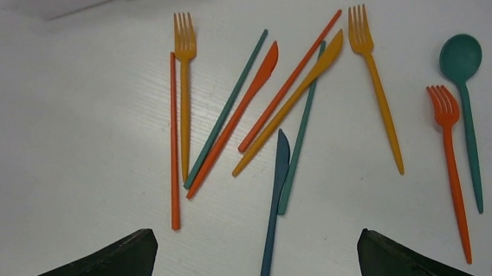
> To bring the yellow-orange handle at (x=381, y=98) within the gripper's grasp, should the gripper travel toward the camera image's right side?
yes
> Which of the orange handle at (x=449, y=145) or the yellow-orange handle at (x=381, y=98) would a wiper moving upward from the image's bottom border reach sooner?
the orange handle
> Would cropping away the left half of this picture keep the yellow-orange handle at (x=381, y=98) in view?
yes
